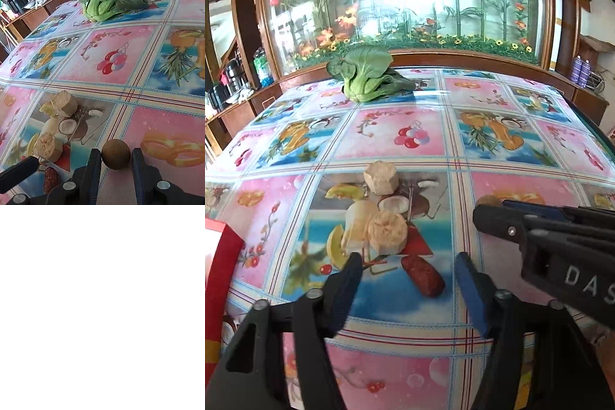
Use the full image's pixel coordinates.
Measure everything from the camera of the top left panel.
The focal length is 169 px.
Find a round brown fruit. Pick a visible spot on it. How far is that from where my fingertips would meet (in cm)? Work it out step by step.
Where the fingertips would meet: at (117, 156), depth ≈ 12.9 cm
Round brown fruit: at (115, 153), depth ≈ 11.8 cm
Forward = object depth − fingertip depth = 11.8 − 12.9 = -1.1 cm
Right of the fingertips ≈ -0.1 cm
Down from the fingertips ≈ -0.5 cm
Distance = √(forward² + right² + down²) = √((-1.1)² + (-0.1)² + (-0.5)²) = 1.2 cm
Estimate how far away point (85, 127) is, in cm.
16.2
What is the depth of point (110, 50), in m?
0.22
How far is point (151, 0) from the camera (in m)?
0.28
